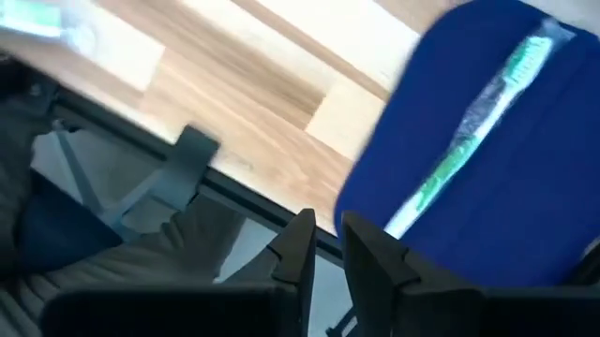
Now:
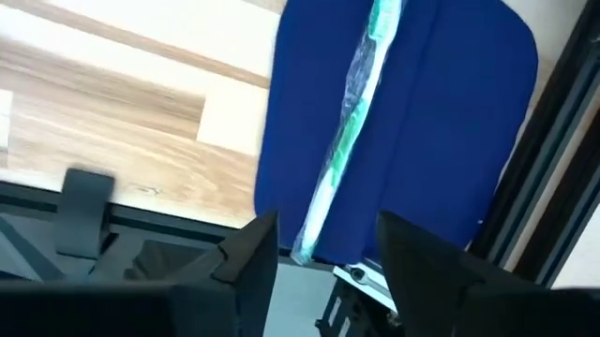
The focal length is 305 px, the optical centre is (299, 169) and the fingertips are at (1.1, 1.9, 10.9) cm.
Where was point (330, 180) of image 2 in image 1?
[417, 203]
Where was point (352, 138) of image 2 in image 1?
[452, 169]
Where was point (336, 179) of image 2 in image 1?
[423, 203]
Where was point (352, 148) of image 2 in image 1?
[449, 178]
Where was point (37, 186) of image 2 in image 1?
[156, 133]
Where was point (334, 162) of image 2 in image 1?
[426, 187]
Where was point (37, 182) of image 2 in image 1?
[158, 129]
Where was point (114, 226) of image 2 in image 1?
[204, 187]
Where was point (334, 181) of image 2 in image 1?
[421, 204]
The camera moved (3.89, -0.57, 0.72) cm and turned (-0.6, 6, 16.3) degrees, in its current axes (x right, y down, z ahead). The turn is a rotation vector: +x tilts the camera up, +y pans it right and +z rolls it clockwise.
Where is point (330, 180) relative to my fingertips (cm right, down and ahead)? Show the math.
Match in image 1: (417, 203)
Lens distortion: small
With the camera's turn undone = (417, 203) rotated by (0.6, -6, -16.3) degrees = (386, 170)
Parallax in x = 386 - 330 = 56 px
Pixels from centre = 386 - 299 = 87 px
Depth = (focal length * move right - pixels from centre * move ahead) / parallax = (305 * 3.89 - 87 * 0.72) / 56 = (1186.45 - 62.64) / 56 = 1123.81 / 56 = 20.1 cm
Right of the camera = (x - centre x) * depth / focal length = (330 - 299) * 20.1 / 305 = 2.0 cm
Down from the camera = (y - centre y) * depth / focal length = (180 - 169) * 20.1 / 305 = 0.7 cm
From the fingertips = (right, down, depth) - fingertips = (2.0, 0.7, 20.1) - (1.1, 1.9, 10.9) = (0.9, -1.2, 9.2) cm
Between the fingers? no
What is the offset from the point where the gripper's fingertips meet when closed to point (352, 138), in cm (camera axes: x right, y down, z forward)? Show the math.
Match in image 1: (452, 169)
Lens distortion: small
With the camera's turn undone = (452, 169) rotated by (0.6, -6, -16.3) degrees = (408, 129)
Parallax in x = 408 - 352 = 56 px
Pixels from centre = 408 - 299 = 109 px
Depth = (focal length * move right - pixels from centre * move ahead) / parallax = (305 * 3.89 - 109 * 0.72) / 56 = (1186.45 - 78.48) / 56 = 1107.97 / 56 = 19.8 cm
Right of the camera = (x - centre x) * depth / focal length = (352 - 299) * 19.8 / 305 = 3.4 cm
Down from the camera = (y - centre y) * depth / focal length = (138 - 169) * 19.8 / 305 = -2.0 cm
From the fingertips = (right, down, depth) - fingertips = (3.4, -2.0, 19.8) - (1.1, 1.9, 10.9) = (2.3, -3.9, 8.9) cm
Between the fingers? no
